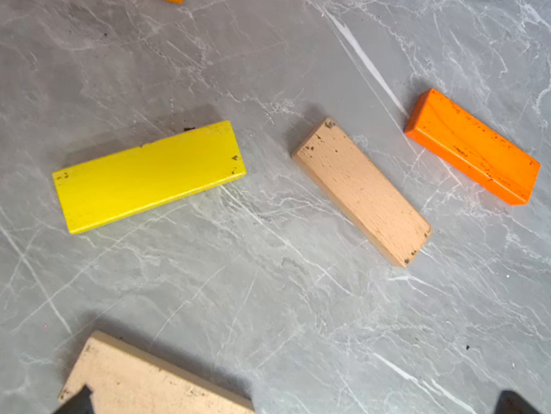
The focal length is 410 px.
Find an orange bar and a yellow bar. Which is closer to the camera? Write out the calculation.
Orange bar: at (441, 125), depth ≈ 25.0 cm
Yellow bar: at (122, 184), depth ≈ 20.1 cm
Comparison: 20.1 < 25.0
Answer: yellow bar
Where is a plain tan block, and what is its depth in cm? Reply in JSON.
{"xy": [150, 399], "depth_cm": 19.4}
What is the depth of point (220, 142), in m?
0.215
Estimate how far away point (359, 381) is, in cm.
23.4
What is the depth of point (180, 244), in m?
0.218
